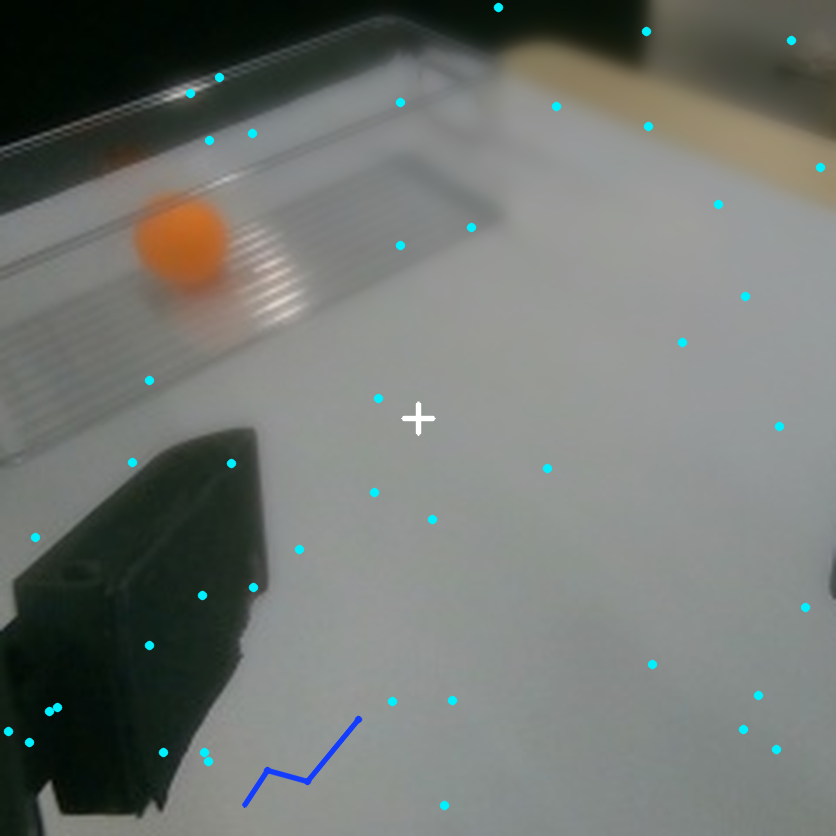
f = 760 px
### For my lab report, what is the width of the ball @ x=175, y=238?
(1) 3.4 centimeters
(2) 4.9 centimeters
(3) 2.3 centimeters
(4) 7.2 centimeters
1

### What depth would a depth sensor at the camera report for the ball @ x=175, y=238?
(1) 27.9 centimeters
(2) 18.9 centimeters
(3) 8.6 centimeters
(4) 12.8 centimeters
1

